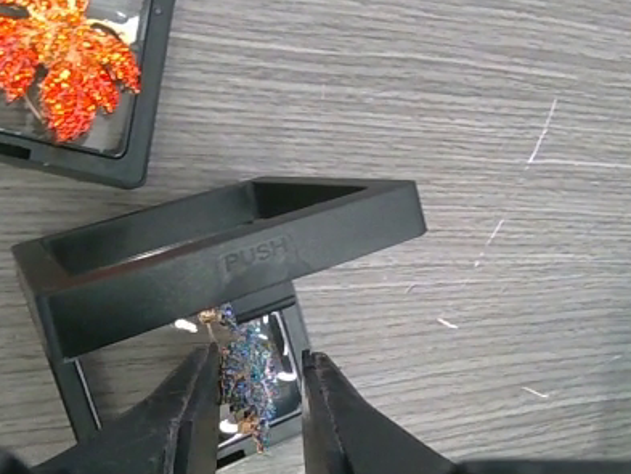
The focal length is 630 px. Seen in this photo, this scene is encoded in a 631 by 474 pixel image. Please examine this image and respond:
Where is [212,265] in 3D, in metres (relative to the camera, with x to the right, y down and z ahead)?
(-0.016, 0.005, 0.098)

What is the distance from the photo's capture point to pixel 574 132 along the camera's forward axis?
0.812 ft

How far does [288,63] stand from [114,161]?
0.210 feet

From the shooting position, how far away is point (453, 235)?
219 mm

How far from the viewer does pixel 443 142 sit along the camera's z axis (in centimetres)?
21.9

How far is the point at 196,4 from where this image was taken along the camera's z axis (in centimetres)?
18.3

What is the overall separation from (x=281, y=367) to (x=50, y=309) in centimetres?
9.5

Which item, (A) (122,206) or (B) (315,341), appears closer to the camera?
(A) (122,206)

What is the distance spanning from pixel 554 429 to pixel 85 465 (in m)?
0.202

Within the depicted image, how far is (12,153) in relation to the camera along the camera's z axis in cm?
15.0

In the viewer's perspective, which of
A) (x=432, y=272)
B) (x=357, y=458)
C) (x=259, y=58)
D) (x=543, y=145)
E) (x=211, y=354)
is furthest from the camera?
(x=543, y=145)

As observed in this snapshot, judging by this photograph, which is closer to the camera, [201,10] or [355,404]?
[355,404]

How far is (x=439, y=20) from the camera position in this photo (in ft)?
0.729

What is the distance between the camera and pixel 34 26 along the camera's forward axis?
14.7cm

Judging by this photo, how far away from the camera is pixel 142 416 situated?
0.316ft

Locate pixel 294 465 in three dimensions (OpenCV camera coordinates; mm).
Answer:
(-6, 69, 186)

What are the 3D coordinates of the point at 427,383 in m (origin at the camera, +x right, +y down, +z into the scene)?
(0.037, 0.049, 0.210)

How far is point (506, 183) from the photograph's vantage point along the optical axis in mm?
231

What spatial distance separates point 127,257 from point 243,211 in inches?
1.33

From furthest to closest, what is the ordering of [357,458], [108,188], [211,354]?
[108,188] → [211,354] → [357,458]

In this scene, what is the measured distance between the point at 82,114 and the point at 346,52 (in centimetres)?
8.9

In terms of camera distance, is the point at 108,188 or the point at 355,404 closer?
the point at 355,404

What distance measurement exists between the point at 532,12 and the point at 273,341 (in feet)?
0.520
